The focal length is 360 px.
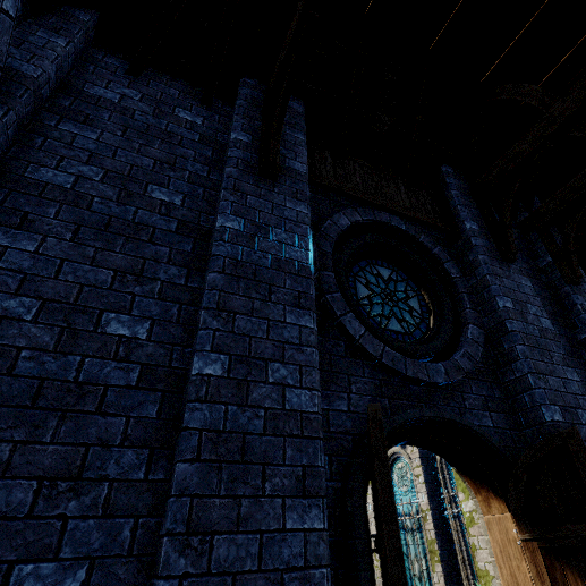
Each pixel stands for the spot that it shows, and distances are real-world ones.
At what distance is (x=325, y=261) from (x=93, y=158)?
2639 mm

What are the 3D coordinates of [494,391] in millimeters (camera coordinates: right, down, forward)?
(2477, 1196, 4383)

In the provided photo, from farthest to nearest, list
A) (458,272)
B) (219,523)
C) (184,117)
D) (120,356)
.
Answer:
(458,272) > (184,117) > (120,356) > (219,523)

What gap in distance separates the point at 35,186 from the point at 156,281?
1358 millimetres

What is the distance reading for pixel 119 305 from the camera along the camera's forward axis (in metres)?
3.00

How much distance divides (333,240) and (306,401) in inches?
88.4

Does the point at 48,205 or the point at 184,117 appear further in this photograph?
the point at 184,117

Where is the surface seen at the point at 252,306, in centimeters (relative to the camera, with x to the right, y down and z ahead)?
(-34, 11, 315)

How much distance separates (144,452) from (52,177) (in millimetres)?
2585

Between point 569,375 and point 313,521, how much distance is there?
13.2 ft

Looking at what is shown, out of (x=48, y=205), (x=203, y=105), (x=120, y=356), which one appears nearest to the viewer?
(x=120, y=356)

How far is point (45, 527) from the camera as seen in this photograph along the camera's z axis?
7.14 feet

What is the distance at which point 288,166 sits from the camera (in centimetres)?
448

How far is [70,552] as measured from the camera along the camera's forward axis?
2161 millimetres

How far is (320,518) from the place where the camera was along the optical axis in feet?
8.13

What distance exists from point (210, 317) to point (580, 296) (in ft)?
20.7

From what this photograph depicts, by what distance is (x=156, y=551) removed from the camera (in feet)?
7.53

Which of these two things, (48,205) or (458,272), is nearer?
(48,205)

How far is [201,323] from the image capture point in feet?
9.57

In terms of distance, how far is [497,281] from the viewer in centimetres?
505

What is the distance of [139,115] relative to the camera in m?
4.31

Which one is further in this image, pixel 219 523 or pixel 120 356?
pixel 120 356

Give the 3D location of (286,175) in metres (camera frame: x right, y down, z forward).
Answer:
(-0.08, -1.45, 4.36)
